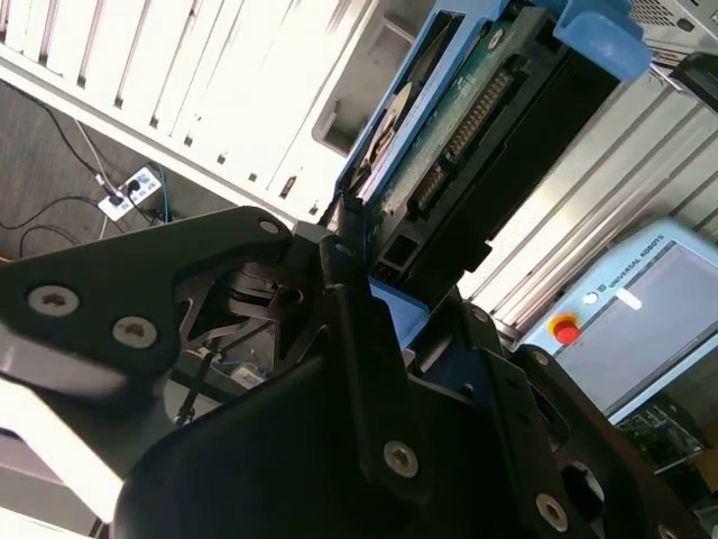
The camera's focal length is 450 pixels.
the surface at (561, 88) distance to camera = 4 in
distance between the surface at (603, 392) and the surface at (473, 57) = 25 in
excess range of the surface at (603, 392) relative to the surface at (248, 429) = 22 in
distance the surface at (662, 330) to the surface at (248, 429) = 26 in
